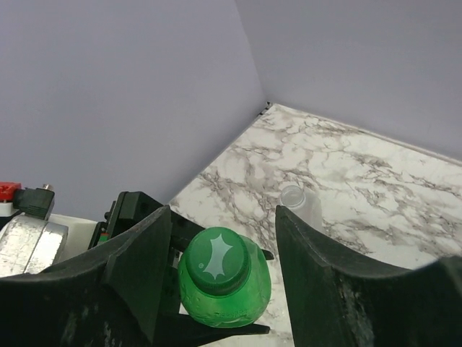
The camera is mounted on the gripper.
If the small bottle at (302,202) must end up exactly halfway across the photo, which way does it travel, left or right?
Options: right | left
left

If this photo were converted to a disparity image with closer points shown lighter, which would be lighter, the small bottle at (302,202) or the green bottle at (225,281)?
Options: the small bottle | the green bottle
the green bottle

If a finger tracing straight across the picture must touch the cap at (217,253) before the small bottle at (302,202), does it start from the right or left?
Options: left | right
left

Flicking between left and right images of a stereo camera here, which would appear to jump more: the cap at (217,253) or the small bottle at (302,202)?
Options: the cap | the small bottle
the cap

